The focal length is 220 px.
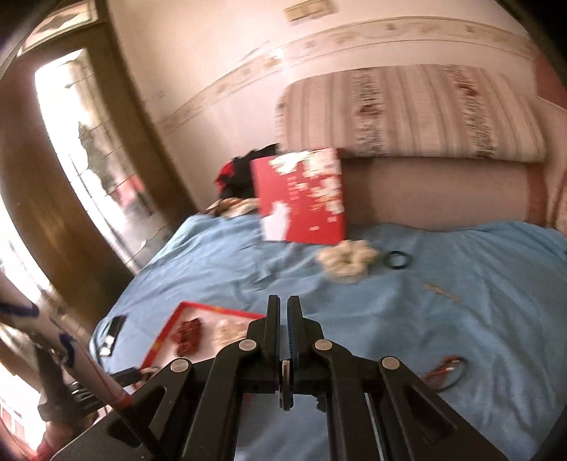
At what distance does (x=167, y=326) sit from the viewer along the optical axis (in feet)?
1.458

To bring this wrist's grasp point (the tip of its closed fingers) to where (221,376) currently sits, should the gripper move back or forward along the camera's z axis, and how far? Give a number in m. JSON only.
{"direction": "back", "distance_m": 0.071}

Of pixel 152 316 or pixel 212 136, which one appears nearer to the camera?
pixel 152 316

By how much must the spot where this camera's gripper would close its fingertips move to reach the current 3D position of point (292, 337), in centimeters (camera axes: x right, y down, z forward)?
(0.4, 0.2, -4.4)

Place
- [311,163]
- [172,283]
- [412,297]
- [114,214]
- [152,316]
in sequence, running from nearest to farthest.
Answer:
[412,297] < [311,163] < [152,316] < [172,283] < [114,214]

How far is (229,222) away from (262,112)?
1.607 feet

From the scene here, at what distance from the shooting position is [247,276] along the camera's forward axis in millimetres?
533

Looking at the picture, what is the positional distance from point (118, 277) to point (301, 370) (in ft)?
3.993

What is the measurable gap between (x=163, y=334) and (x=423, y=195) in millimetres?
709

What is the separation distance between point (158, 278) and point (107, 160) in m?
0.758

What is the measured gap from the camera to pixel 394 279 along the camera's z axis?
1.231 feet

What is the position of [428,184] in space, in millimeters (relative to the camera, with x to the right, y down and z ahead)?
(358, -144, 421)

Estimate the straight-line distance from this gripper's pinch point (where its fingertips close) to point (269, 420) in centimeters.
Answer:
26.5

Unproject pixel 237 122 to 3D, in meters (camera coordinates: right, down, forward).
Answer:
(-0.195, -0.559, 0.870)

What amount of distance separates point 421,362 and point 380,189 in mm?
410

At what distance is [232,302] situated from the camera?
0.480 meters

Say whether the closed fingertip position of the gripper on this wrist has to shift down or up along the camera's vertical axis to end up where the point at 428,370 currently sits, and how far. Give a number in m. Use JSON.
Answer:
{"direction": "down", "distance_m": 0.151}

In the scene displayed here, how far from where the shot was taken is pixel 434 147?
1.123 feet

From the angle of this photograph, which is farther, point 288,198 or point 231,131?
point 231,131

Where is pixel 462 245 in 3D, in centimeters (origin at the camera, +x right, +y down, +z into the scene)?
(41.0, 0.2, 36.3)

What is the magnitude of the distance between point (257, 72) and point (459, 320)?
99.5 centimetres

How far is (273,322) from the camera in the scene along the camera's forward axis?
94mm

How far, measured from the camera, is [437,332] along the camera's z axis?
0.265 m

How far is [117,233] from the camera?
36.39 inches

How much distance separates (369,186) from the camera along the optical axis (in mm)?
510

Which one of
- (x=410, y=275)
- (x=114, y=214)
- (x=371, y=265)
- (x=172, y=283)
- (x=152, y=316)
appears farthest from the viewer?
(x=114, y=214)

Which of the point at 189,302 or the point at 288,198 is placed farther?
the point at 288,198
